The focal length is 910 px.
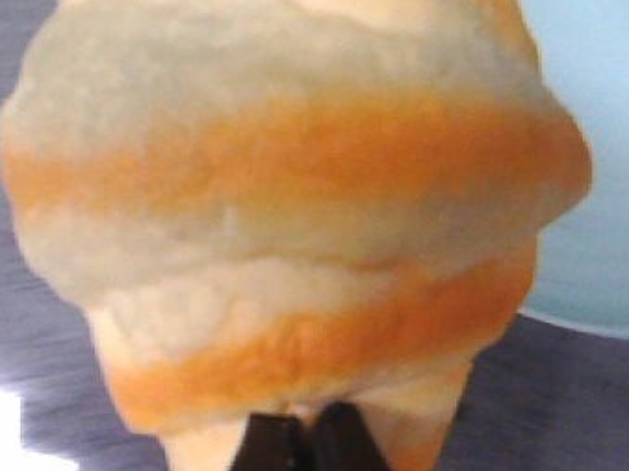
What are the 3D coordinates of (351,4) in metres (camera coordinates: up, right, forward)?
(0.031, 0.005, 0.123)

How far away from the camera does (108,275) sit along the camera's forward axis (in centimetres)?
11.9

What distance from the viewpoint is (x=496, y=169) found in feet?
0.430

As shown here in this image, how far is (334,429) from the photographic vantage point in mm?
103

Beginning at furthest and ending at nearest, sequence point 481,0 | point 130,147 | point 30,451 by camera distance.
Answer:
1. point 30,451
2. point 481,0
3. point 130,147

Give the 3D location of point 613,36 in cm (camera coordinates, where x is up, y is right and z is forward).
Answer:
(5.7, 8.5, 26.2)

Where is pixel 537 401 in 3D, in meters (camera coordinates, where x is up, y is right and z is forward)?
(-0.046, 0.061, 0.254)

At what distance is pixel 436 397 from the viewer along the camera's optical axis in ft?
0.482

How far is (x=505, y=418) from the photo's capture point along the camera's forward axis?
0.826 feet

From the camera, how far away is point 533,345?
25.5 cm

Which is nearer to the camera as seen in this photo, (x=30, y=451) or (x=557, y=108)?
(x=557, y=108)

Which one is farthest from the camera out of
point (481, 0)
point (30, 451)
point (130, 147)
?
point (30, 451)

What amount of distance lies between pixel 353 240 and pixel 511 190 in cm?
2.9

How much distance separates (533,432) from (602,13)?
0.120 meters

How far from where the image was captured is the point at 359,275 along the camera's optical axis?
0.409 ft

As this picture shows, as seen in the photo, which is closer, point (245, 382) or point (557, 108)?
point (245, 382)

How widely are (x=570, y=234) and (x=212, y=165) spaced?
0.165 meters

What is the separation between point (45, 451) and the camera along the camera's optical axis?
233mm

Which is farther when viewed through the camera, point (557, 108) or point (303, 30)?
point (557, 108)

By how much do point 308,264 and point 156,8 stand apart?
3.9 cm

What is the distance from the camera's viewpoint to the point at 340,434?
102 millimetres

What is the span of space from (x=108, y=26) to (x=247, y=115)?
23 millimetres

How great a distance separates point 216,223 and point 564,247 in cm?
16.1
